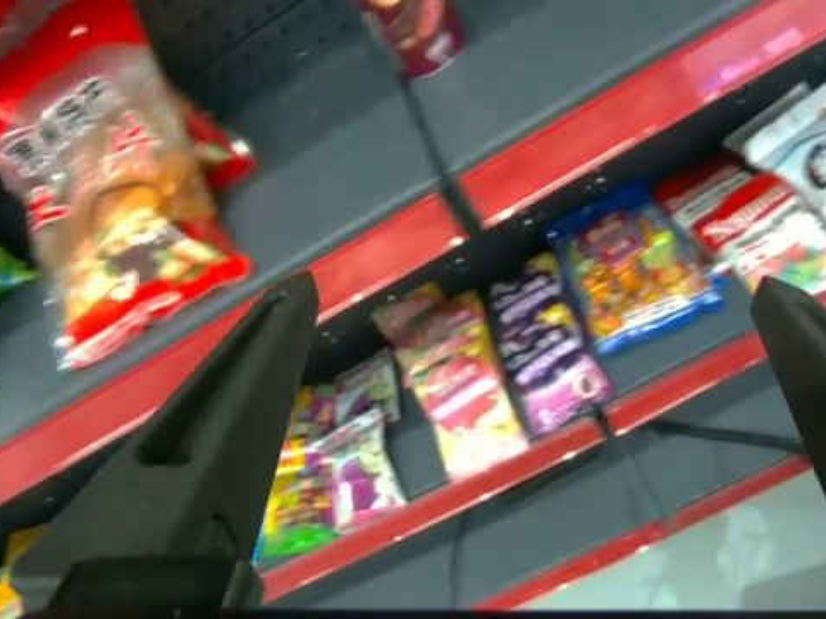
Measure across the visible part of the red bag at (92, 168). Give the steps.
Physical span ≈ 25.6 cm
Edge pixels: (33, 33), (157, 318)
Span in the image = √((157 - 33)² + (318 - 33)²) = 311 px
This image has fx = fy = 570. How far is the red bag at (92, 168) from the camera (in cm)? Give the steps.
Depth = focal length · physical span / span in the image = 570 · 25.6 / 311 = 46.9 cm
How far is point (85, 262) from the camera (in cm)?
43.3
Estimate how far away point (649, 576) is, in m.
1.034
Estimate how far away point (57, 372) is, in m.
0.470
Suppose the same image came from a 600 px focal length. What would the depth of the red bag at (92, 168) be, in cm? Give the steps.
Depth = focal length · physical span / span in the image = 600 · 25.6 / 311 = 49.4 cm
